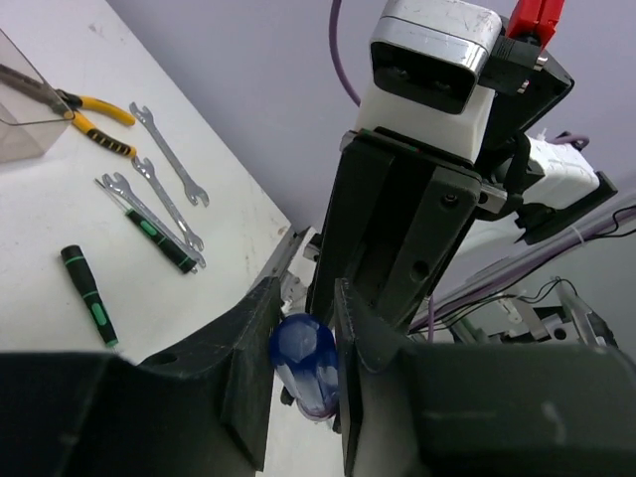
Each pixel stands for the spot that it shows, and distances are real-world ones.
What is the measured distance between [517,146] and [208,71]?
2.124 feet

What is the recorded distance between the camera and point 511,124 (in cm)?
21.8

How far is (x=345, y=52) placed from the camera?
676mm

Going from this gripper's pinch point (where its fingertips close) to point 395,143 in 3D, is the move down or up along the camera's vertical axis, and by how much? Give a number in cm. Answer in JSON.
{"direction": "up", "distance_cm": 6.2}

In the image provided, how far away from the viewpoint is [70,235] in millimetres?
365

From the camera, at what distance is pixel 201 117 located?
2.334 feet

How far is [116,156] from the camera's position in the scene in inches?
18.72

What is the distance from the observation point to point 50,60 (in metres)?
0.47

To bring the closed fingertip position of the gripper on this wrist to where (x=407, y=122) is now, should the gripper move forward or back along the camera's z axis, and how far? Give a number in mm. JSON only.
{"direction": "forward", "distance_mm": 31}

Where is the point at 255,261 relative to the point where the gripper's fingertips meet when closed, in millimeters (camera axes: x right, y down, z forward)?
(-94, 11, 449)

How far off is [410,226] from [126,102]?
527 millimetres

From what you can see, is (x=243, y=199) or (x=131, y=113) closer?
(x=131, y=113)

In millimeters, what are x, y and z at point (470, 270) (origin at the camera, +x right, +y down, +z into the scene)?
(283, 51, 731)

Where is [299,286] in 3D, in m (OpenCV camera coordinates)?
(-0.035, 0.071, 0.643)

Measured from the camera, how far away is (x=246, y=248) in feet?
1.96

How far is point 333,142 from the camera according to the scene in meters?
0.74

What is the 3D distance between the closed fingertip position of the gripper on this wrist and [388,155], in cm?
7.2

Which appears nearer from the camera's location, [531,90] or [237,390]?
[237,390]

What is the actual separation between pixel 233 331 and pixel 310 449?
1.390ft

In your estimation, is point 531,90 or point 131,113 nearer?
point 531,90

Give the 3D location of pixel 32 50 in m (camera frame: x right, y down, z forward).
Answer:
(-0.345, -0.232, 0.460)

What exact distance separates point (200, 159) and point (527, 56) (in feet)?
1.84

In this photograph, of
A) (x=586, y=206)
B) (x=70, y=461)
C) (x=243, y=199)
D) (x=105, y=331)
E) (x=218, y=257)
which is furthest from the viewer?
(x=243, y=199)

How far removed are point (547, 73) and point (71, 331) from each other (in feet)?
1.25

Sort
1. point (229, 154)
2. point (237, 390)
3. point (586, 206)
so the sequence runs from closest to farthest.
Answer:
point (237, 390) → point (586, 206) → point (229, 154)

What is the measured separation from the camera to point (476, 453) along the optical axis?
29 mm

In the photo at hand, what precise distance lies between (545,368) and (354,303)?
80 mm
